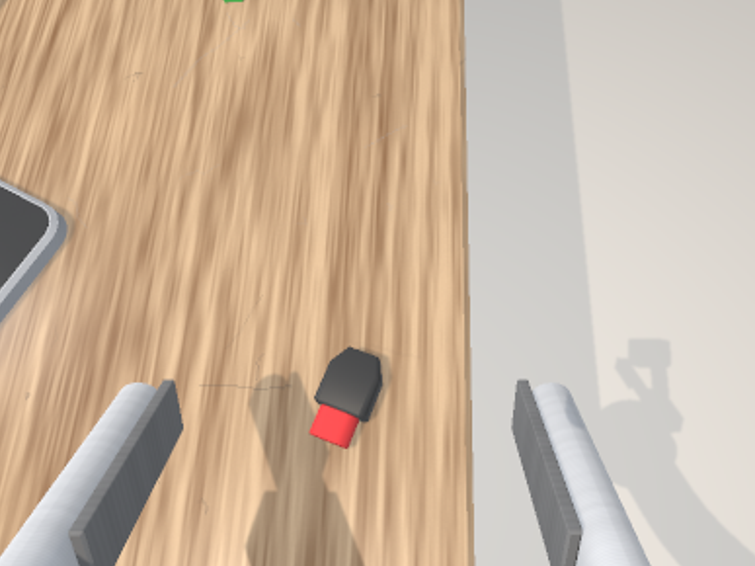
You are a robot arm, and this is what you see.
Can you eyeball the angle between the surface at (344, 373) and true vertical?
~88 deg.
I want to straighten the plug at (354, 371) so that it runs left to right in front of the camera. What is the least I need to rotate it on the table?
~68 deg.
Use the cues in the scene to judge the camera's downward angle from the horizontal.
~67 deg.
